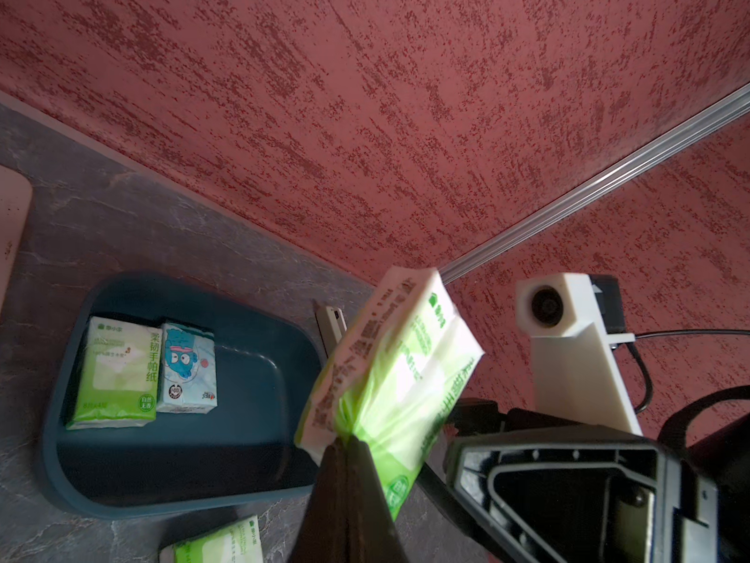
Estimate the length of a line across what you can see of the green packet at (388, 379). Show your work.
Real size ≈ 4.9 cm
Opposite edges: (333, 350), (449, 412)
Size in the image = √((449 - 333)² + (412 - 350)²) = 132 px
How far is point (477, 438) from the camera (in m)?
0.11
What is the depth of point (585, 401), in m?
0.16
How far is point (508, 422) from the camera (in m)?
0.18
